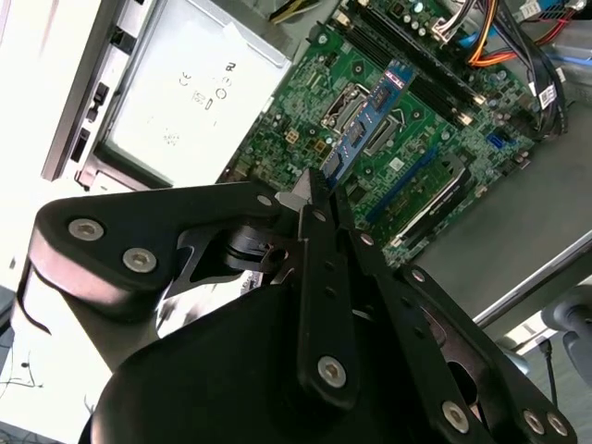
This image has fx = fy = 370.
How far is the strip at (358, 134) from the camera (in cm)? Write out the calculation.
Actual size: about 5.4 cm
Edges: (328, 181), (405, 64)
Apparent size = sqrt((405 - 328)^2 + (181 - 64)^2) = 140 px
Distance from the camera = focal length * actual size / apparent size = 370 * 5.4 / 140 = 14.3 cm
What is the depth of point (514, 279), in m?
0.308
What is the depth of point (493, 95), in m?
0.351
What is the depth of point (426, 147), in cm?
38.2
